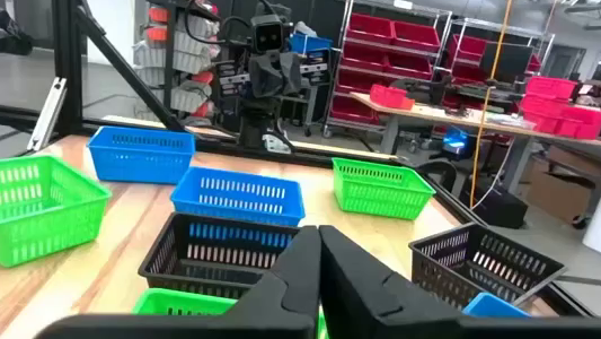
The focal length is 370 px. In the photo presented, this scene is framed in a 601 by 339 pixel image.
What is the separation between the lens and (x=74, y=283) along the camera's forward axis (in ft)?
1.025

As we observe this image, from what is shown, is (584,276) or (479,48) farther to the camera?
(479,48)

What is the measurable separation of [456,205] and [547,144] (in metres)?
3.068

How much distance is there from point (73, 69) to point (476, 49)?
165.35 inches

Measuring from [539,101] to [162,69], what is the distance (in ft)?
7.754

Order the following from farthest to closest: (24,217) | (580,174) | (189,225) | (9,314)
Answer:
(580,174), (189,225), (24,217), (9,314)

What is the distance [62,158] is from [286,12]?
437mm

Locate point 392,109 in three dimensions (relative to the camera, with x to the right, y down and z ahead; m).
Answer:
(0.593, -0.389, 2.407)

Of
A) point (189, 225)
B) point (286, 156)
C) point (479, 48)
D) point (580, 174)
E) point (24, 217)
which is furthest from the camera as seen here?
point (479, 48)

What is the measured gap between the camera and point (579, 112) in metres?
2.395

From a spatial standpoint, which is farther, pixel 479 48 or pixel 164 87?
pixel 479 48

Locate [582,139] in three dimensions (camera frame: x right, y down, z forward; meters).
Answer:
(1.792, -0.189, 2.434)

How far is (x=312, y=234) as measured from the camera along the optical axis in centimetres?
9.6

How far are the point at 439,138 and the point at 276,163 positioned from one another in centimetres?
398.8

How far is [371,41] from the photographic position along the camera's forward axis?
378.7 centimetres

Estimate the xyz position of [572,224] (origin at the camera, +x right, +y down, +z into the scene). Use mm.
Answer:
(2021, 409, 2830)

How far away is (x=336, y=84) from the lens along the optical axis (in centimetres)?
408.2

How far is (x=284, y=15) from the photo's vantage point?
0.592 metres

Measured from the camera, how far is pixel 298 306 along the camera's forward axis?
5.9 centimetres

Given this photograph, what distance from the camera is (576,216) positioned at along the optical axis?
282.0 cm

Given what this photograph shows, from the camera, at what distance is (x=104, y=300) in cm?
30.1

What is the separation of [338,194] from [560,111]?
7.939ft

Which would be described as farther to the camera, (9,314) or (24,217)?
(24,217)
